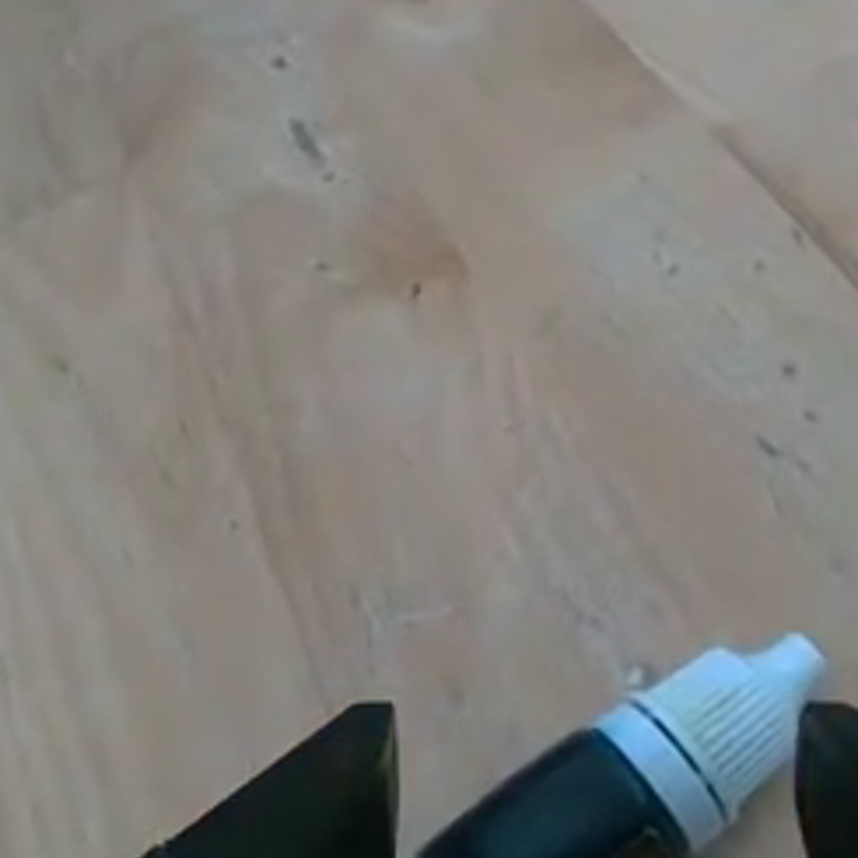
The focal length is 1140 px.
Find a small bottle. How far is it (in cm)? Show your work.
Location: (593, 824)
Edge pixels: (588, 730), (688, 852)
Apparent span = √((688 − 588)² + (852 − 730)²) = 158 px
Real span ≈ 1.6 cm
Depth = focal length × real span / apparent span = 1140 × 1.6 / 158 = 11.5 cm
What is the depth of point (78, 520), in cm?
17.9
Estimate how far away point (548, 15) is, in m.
0.22
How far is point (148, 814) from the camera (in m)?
0.15
